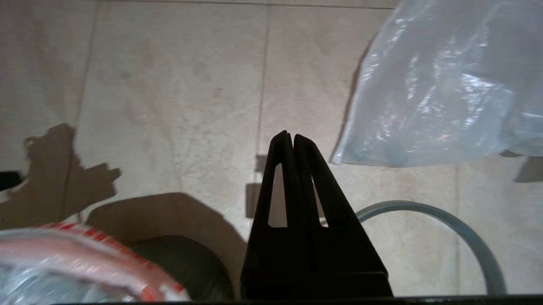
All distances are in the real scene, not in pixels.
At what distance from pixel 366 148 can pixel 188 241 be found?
0.940ft

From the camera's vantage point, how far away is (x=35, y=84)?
0.469m

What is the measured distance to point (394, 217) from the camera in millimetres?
398

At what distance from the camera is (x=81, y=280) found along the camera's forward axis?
15.5cm

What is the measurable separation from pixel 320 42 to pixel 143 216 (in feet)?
1.285

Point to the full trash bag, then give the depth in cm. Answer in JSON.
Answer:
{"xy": [441, 84], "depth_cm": 33.0}

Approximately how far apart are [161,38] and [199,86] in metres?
0.110

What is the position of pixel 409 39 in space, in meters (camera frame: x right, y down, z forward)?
(0.172, -0.142, 0.349)

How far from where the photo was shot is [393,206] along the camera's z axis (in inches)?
15.64

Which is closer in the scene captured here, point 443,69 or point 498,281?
point 443,69

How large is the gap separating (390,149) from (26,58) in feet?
2.036

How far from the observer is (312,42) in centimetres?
44.3

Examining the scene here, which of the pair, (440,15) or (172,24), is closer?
(440,15)

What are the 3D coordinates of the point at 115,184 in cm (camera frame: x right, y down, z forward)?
(-25.2, 5.2, 43.0)

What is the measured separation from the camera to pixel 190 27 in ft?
1.507

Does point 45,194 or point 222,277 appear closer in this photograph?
point 222,277

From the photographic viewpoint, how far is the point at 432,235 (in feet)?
1.284

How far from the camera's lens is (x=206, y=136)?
1.413 ft

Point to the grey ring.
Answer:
(466, 229)
